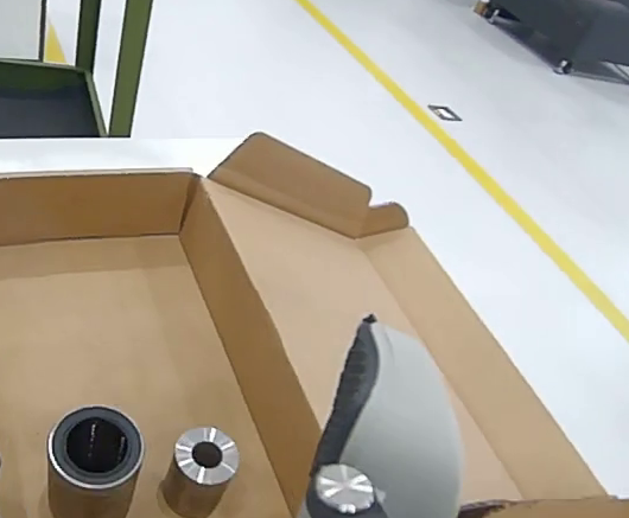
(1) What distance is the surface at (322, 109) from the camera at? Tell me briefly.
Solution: Maybe 2237 mm.
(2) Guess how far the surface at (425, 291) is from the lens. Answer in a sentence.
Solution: The depth is 593 mm.
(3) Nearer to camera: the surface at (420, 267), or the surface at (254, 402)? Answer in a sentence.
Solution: The surface at (254, 402) is closer to the camera.
